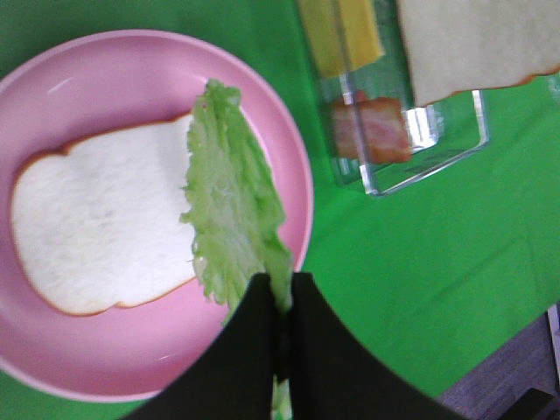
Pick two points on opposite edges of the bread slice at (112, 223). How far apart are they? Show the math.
Physical size ≈ 9.8 cm
Edges: (93, 136), (130, 305)
Size in the image = √((130 − 93)² + (305 − 136)²) = 173 px
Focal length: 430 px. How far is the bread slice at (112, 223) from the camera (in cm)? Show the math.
Depth = focal length × physical size / size in the image = 430 × 9.8 / 173 = 24.4 cm
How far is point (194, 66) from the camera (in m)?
0.27
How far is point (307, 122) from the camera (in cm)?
33.5
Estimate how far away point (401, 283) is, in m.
0.39
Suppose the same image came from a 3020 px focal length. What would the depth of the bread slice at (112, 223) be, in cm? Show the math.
Depth = focal length × physical size / size in the image = 3020 × 9.8 / 173 = 171.1 cm
